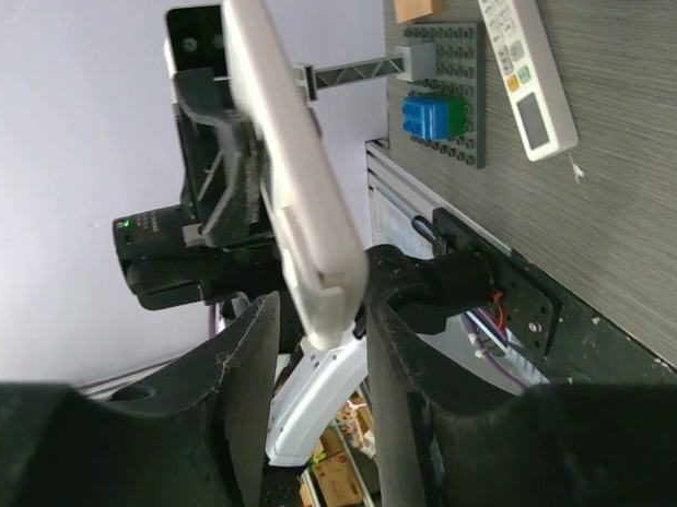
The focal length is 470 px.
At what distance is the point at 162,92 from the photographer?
1.917ft

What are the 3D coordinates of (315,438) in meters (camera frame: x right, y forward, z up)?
(-0.025, 0.501, -0.197)

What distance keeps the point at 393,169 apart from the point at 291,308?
0.342 meters

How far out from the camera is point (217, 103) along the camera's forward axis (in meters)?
0.234

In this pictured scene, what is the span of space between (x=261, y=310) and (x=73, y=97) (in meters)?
0.556

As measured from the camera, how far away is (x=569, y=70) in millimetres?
323

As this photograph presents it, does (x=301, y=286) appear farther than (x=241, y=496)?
Yes

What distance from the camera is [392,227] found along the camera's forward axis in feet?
2.323

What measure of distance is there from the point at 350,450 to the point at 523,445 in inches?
169.05

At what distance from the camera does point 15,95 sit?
20.92 inches

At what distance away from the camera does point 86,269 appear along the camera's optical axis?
66.3 cm

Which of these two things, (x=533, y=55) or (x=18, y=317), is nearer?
(x=533, y=55)

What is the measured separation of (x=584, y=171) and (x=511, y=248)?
4.81 inches

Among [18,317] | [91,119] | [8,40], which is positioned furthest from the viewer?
[18,317]

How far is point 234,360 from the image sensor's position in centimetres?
9.1

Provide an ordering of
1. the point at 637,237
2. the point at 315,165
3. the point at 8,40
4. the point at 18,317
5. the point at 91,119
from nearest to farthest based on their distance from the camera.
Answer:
the point at 315,165
the point at 637,237
the point at 8,40
the point at 91,119
the point at 18,317

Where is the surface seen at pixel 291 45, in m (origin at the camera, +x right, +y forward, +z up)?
(-0.061, 0.611, 0.270)

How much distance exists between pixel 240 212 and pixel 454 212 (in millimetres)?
363

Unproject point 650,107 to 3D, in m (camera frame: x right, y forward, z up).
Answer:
(0.181, 0.276, 0.085)

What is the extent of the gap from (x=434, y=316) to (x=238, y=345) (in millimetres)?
353

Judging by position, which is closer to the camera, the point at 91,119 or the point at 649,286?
the point at 649,286

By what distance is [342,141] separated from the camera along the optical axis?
71.0 centimetres

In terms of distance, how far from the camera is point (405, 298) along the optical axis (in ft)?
1.370
